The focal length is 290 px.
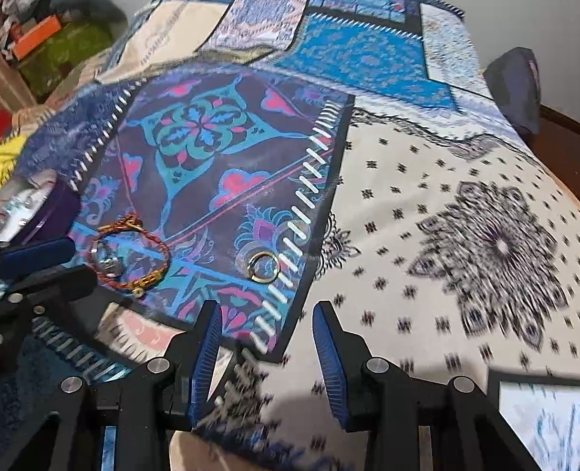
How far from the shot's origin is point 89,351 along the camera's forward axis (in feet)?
0.445

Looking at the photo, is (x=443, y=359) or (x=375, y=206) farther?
(x=375, y=206)

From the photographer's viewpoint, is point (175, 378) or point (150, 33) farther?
point (150, 33)

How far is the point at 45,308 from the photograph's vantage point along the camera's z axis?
10.0cm

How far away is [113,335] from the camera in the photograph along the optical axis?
0.469 ft

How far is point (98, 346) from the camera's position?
0.454ft

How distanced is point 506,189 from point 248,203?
164 millimetres

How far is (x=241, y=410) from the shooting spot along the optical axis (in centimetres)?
11.5

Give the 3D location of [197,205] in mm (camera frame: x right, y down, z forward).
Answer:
(-60, -20, 185)

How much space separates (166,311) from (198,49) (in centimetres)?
47.9

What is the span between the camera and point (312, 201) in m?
0.179

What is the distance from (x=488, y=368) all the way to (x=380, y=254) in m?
0.084

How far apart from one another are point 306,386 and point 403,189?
0.125m

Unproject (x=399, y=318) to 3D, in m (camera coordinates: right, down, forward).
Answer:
(0.047, 0.035, 0.117)

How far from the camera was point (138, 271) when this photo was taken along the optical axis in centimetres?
16.9

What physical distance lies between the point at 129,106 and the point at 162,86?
3.7cm

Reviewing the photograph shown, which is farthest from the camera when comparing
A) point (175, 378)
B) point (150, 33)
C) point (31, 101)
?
point (31, 101)

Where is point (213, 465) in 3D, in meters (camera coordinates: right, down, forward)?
(-0.031, 0.102, 0.098)

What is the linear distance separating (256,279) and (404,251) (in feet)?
0.274

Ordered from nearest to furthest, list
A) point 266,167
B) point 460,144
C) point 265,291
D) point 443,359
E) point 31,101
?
point 443,359 → point 265,291 → point 266,167 → point 460,144 → point 31,101

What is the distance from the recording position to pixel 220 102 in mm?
218

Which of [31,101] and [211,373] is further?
[31,101]

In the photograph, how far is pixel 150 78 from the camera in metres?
0.252
